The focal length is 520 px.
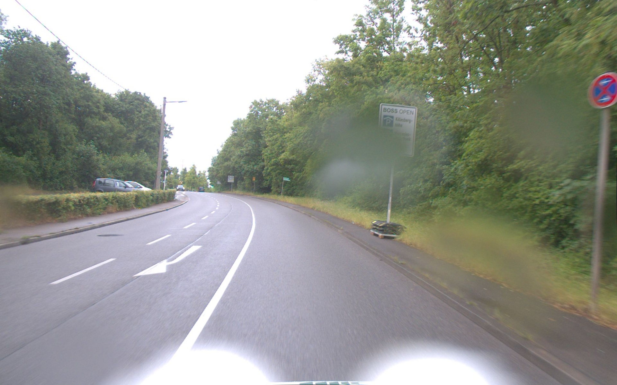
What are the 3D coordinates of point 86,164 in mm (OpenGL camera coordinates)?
(-24019, 2574, -54999)

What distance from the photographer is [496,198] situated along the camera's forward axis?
14869mm

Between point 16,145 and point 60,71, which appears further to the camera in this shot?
point 60,71

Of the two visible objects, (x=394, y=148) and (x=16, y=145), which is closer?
(x=394, y=148)

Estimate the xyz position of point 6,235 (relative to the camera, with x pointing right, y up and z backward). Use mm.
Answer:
(-8695, -1232, -14689)

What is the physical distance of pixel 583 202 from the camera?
9.09 metres

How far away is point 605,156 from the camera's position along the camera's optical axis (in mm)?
10177

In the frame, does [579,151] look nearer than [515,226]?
Yes

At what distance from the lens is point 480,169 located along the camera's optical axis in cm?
1612

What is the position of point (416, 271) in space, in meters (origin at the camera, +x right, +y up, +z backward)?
(1.87, -1.42, -9.36)

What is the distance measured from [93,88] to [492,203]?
73326 millimetres

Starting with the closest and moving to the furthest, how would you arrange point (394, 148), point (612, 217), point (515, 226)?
point (612, 217), point (515, 226), point (394, 148)

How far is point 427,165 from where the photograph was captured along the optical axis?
22493 millimetres

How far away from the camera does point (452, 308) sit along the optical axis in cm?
700

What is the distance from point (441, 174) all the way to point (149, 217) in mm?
14786

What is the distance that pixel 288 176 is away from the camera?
233 ft

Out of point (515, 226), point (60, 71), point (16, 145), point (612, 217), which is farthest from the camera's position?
point (60, 71)

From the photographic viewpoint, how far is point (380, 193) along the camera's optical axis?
30.9m

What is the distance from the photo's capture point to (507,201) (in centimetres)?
1383

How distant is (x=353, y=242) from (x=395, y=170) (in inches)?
512

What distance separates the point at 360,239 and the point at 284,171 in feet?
197

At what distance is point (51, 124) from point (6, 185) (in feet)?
35.3

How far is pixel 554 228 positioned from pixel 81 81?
218ft
